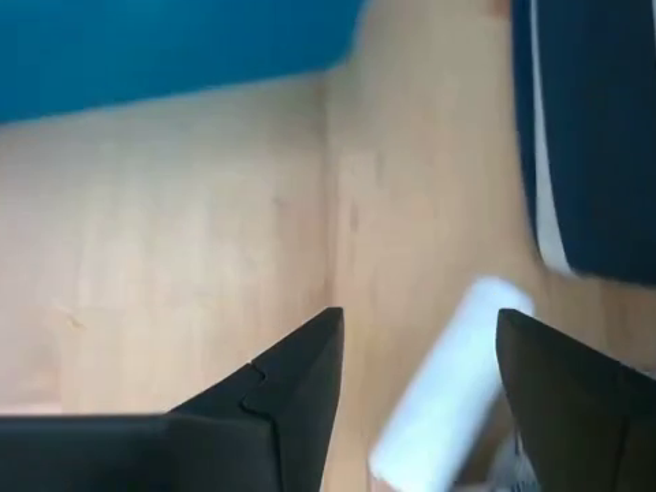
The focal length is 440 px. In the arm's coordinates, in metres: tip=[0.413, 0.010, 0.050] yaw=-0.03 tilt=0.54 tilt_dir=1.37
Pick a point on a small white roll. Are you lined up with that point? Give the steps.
Small white roll: at (433, 428)
Going straight down, the gripper lands at: (396, 323)
Error right in the picture ≈ 0.014 m
Error up in the picture ≈ -0.039 m
Picture right, in the arm's axes = (cos(yaw), sin(yaw)) = (cos(-0.03), sin(-0.03)) = (1.000, -0.030)
Picture up, in the arm's axes = (-sin(yaw), cos(yaw)) = (0.030, 1.000)
Move = error right × picture right + error up × picture up = 0.014 × (1.000, -0.030) + (-0.039) × (0.030, 1.000) = (0.013, -0.039) m
Goal = tip + move = (0.413, 0.010) + (0.013, -0.039) = (0.426, -0.029) m
Distance to move = √(0.013² + (-0.039)²) = 0.041 m
Lined up (within 0.02 m)? 0.041 ≥ 0.02, so no
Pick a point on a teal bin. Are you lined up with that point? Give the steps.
Teal bin: at (53, 56)
Going straight down, the gripper lands at: (396, 323)
Error right in the picture ≈ -0.106 m
Error up in the picture ≈ 0.076 m
Picture right, in the arm's axes = (cos(yaw), sin(yaw)) = (cos(-0.03), sin(-0.03)) = (1.000, -0.030)
Picture up, in the arm's axes = (-sin(yaw), cos(yaw)) = (0.030, 1.000)
Move = error right × picture right + error up × picture up = -0.106 × (1.000, -0.030) + 0.076 × (0.030, 1.000) = (-0.104, 0.079) m
Goal = tip + move = (0.413, 0.010) + (-0.104, 0.079) = (0.309, 0.089) m
Distance to move = √((-0.104)² + 0.079²) = 0.131 m
Lined up (within 0.02 m)? 0.131 ≥ 0.02, so no
